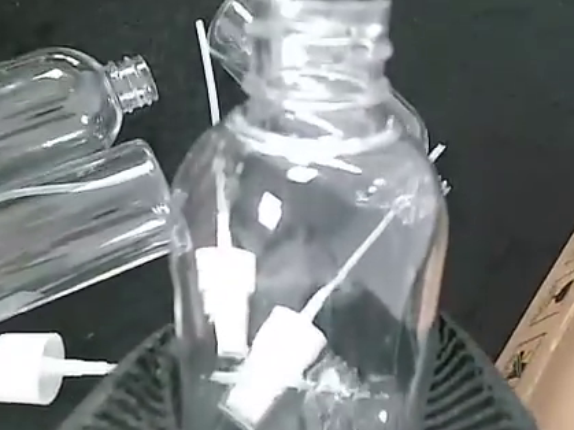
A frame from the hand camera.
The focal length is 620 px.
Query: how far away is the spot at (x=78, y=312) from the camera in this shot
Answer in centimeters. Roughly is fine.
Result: About 23 cm from the camera.
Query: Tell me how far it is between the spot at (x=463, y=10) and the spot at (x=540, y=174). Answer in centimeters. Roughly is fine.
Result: roughly 9 cm
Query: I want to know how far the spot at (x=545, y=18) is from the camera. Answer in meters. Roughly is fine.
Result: Close to 0.30 m.
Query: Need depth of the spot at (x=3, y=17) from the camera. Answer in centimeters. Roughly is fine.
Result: Estimated at 27 cm.
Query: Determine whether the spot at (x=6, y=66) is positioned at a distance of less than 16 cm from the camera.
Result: Nope
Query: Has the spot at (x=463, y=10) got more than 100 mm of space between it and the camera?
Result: Yep
